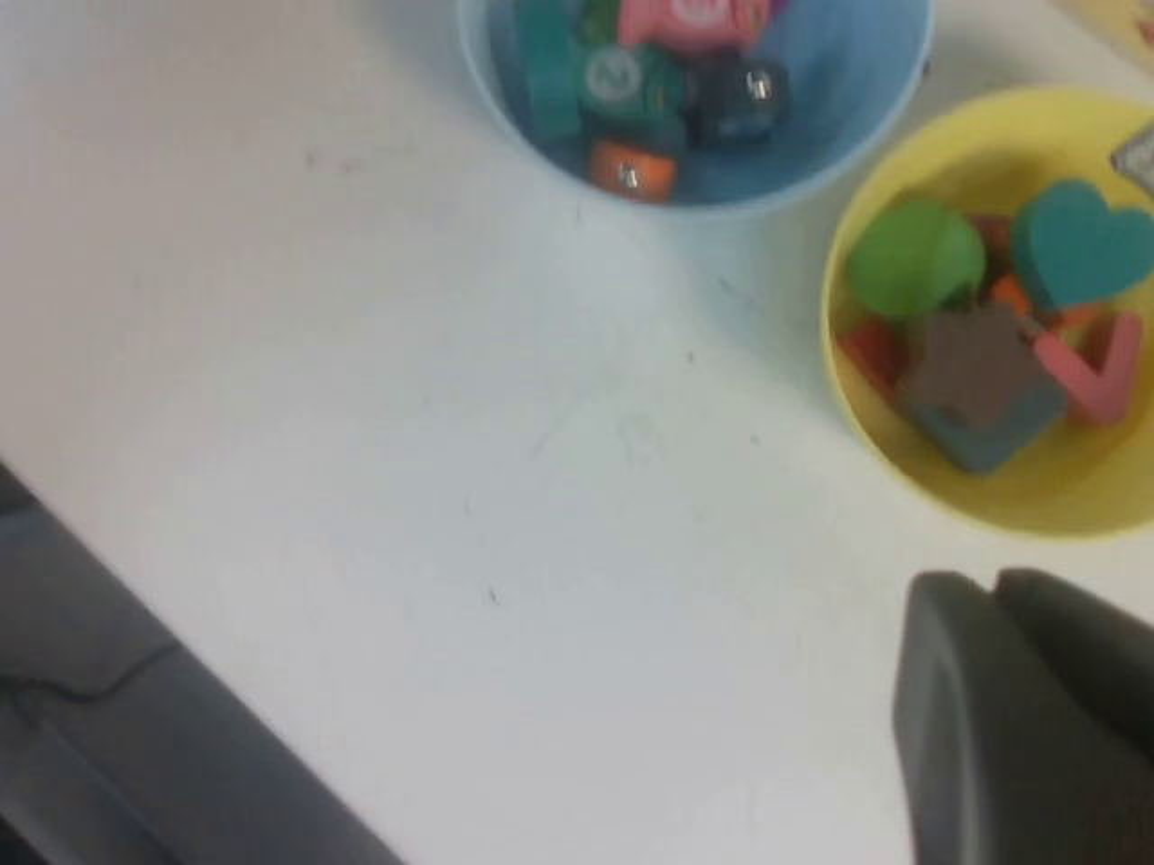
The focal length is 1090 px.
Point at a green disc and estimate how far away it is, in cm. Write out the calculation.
Position in the image: (918, 258)
Opposite edges: (891, 206), (933, 310)
Size in the image = √((933 - 891)² + (310 - 206)²) = 112 px
Actual size ≈ 3.1 cm
Depth = focal length · actual size / size in the image = 1090 · 3.1 / 112 = 30.2 cm
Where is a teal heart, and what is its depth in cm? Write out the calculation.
Position in the image: (1082, 244)
Opposite edges: (1082, 181), (1082, 303)
Size in the image = 303 - 181 = 122 px
Actual size ≈ 3.3 cm
Depth = focal length · actual size / size in the image = 1090 · 3.3 / 122 = 29.5 cm
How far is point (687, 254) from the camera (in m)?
0.329
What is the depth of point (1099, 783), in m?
0.074
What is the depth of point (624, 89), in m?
0.309
